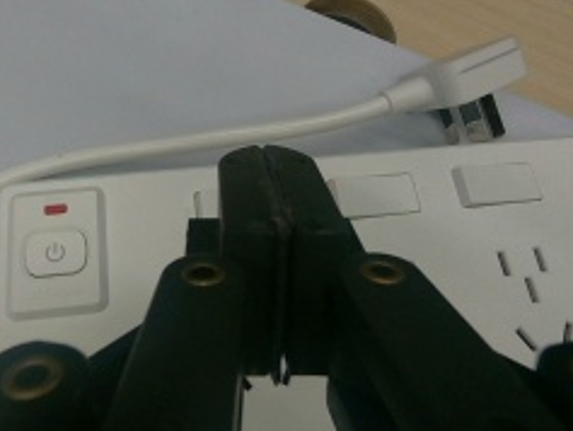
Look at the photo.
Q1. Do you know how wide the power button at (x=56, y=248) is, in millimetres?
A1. 18 millimetres

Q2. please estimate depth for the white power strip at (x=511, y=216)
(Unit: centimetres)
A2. 17.3 centimetres

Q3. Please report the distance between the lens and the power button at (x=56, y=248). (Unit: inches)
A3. 6.2 inches

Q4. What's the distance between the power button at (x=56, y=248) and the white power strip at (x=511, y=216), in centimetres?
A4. 14.6 centimetres

